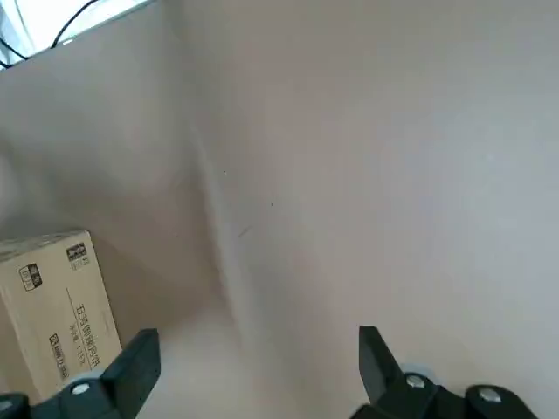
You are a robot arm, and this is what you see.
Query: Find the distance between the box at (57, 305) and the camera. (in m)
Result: It's about 0.512 metres away.
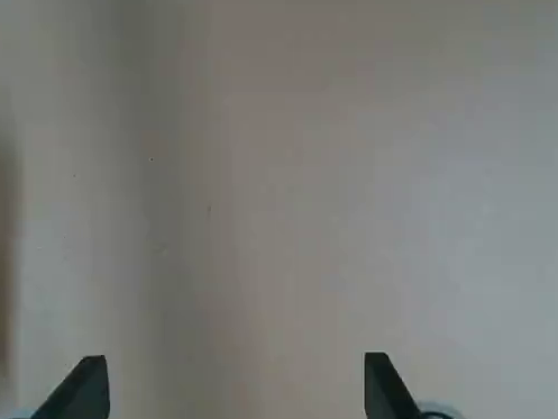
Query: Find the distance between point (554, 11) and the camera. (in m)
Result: It's about 0.560 metres away.
